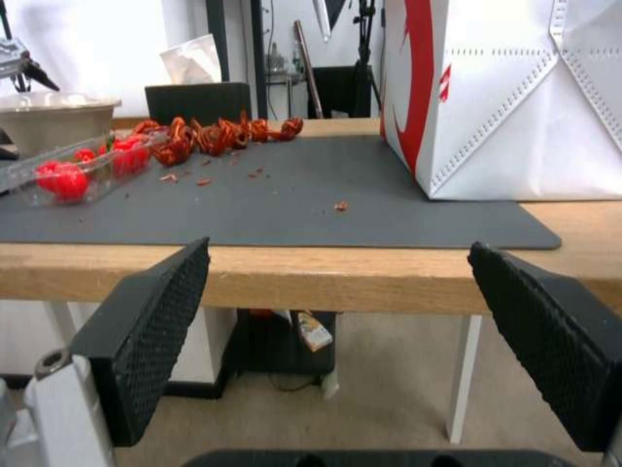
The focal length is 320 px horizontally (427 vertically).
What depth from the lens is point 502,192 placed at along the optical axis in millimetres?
286

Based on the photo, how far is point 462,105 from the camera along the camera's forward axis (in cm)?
26.9

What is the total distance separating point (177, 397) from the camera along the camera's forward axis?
3.868ft

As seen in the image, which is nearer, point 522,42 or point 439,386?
point 522,42

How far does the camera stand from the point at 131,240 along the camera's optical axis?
0.831ft

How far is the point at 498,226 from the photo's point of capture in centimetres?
24.4

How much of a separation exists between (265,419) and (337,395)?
0.27m

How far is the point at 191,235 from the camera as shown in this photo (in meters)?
0.26

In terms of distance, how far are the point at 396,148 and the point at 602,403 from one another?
0.39m

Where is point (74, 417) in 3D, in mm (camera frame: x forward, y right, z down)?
(60, -46, 27)

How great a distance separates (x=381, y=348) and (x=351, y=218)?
1157 mm

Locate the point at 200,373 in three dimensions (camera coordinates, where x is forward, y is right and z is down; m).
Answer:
(1.166, -0.418, 0.392)

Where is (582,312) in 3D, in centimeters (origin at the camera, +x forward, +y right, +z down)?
(7.6, 6.6, 1.5)

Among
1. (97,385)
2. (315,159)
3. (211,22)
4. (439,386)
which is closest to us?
(97,385)

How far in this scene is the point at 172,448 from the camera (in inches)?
40.34

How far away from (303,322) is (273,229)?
1.09 meters

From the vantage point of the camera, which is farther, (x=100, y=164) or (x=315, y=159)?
(x=315, y=159)

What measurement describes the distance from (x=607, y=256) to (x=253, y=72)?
1389mm

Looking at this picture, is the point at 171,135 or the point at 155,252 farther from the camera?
the point at 171,135

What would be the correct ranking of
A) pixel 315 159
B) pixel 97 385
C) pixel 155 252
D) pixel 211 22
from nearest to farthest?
pixel 97 385
pixel 155 252
pixel 315 159
pixel 211 22

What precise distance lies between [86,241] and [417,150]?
31.1cm

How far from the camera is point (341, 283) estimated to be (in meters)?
0.20

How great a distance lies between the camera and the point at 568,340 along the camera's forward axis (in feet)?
0.24
